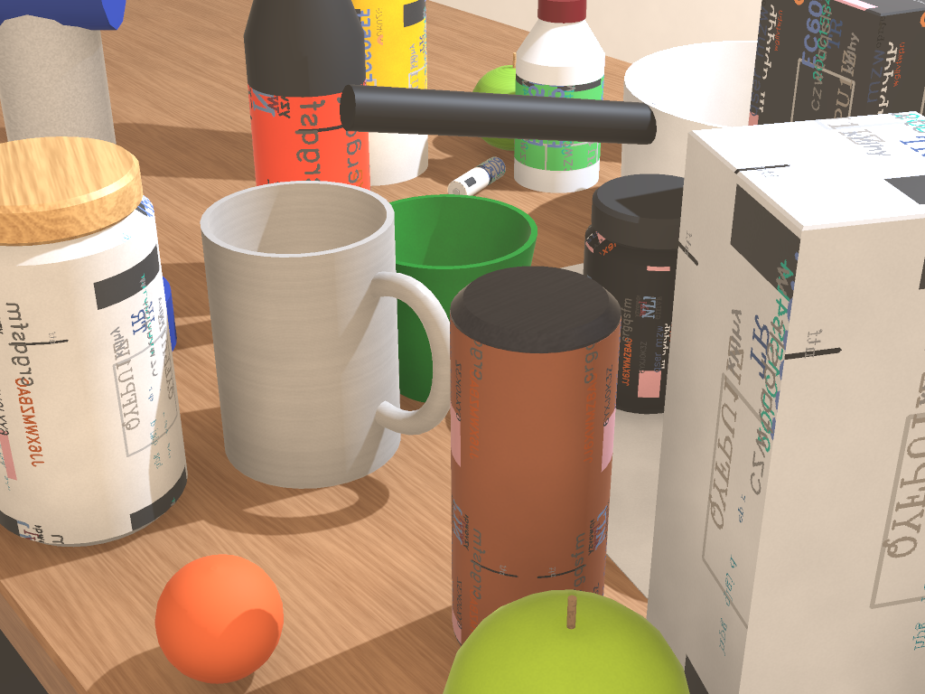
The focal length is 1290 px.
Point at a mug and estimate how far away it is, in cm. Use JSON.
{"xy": [313, 332], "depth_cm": 50.5}
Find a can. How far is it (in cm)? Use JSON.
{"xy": [529, 436], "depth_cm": 39.2}
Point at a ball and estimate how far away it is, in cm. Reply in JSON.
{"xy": [219, 618], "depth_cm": 41.7}
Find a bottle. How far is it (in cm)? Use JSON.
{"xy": [559, 72], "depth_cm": 78.6}
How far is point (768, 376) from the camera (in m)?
0.328
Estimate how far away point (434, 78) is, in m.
1.036
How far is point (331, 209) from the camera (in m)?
0.558
